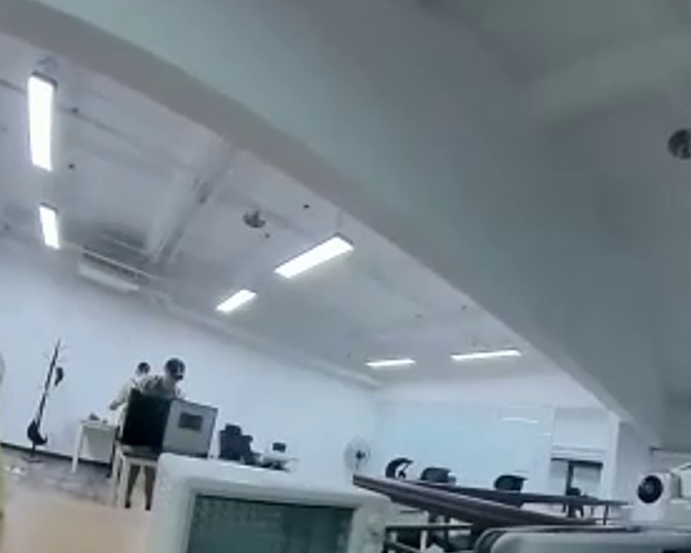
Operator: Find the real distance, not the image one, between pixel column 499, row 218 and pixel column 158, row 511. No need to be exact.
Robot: About 2.2 metres
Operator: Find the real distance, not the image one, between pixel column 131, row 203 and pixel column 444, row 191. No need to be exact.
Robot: About 4.1 metres
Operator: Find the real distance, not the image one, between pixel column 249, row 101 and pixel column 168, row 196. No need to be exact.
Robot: About 3.4 metres
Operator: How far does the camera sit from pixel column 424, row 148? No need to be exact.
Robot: About 1.9 metres
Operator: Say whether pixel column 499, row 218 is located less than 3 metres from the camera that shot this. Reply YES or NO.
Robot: YES
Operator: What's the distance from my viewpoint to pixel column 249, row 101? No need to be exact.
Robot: About 1.4 metres
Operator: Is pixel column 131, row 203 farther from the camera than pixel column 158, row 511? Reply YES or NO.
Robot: YES
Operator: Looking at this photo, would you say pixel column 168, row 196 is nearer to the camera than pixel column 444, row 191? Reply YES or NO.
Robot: NO
